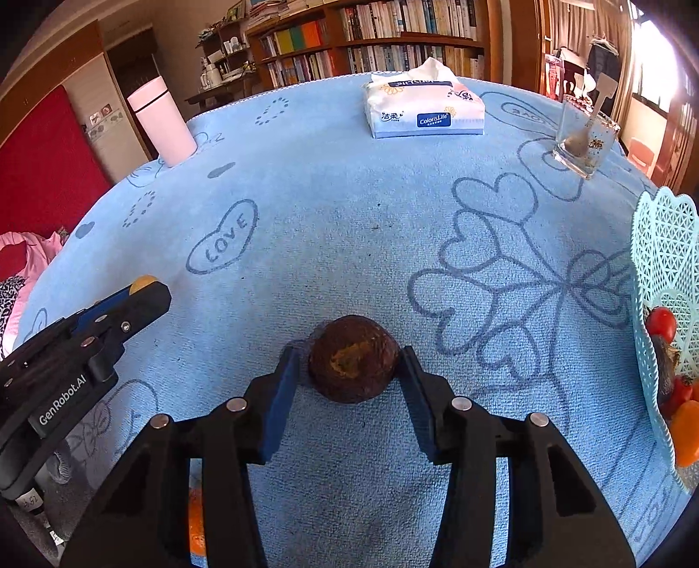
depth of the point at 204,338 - 0.149 m
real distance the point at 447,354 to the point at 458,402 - 0.047 m
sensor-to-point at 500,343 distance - 0.117 m
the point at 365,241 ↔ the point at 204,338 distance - 0.120 m
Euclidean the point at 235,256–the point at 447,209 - 0.156 m
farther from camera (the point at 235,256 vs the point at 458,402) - The point at 235,256
